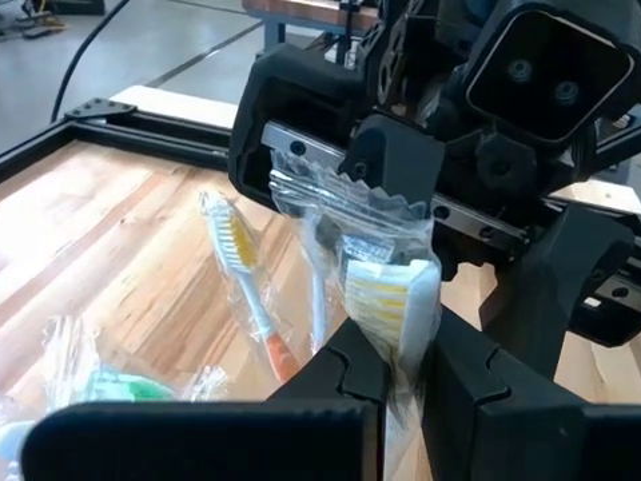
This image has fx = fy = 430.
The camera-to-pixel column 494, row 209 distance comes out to 16 cm.
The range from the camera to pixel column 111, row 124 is 52 cm.
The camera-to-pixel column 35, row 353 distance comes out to 30 cm.
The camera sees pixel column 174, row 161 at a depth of 47 cm.
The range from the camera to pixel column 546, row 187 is 15 cm.
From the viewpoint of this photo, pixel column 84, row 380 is 28 cm away.
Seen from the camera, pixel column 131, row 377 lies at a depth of 28 cm.
